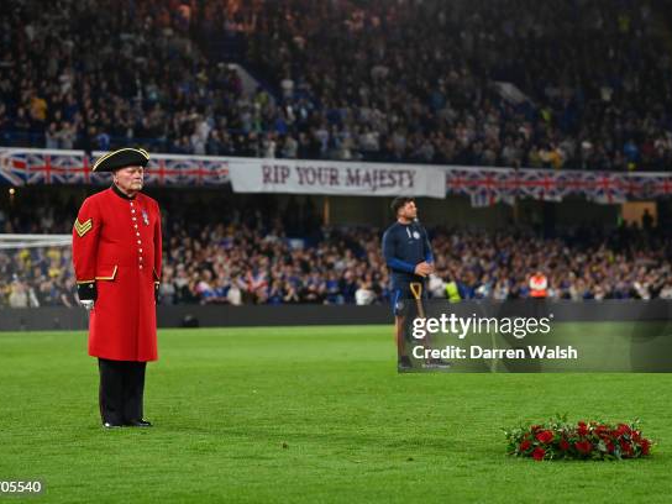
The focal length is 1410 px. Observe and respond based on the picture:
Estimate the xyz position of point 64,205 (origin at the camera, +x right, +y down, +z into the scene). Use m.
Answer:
(-8.29, -1.42, 43.21)

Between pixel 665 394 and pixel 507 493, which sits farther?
pixel 665 394

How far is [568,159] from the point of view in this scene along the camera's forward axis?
52.0m

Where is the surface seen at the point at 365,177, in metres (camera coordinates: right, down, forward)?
(0.98, -2.51, 47.50)

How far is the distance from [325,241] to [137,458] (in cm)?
3829

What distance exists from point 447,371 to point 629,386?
214cm

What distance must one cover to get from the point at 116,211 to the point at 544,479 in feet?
16.6

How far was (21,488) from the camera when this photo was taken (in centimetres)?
824

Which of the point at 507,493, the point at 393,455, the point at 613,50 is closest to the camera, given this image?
the point at 507,493

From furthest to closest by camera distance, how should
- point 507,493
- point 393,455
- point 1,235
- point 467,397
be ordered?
1. point 1,235
2. point 467,397
3. point 393,455
4. point 507,493

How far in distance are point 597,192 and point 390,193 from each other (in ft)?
27.5

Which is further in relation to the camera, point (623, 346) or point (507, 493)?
point (623, 346)

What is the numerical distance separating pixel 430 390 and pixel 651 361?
4.26m

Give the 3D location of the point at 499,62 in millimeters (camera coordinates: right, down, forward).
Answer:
(6479, -7506, 55998)

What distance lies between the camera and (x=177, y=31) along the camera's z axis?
158 feet

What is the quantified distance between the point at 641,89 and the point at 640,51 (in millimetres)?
2471

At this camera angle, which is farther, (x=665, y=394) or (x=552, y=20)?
(x=552, y=20)

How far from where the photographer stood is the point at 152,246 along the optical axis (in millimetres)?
12392

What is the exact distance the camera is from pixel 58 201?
141 feet

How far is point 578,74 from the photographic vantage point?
56.8 meters

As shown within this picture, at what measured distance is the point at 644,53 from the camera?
2298 inches

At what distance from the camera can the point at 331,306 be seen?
43.0 meters

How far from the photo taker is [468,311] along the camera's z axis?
1626 centimetres
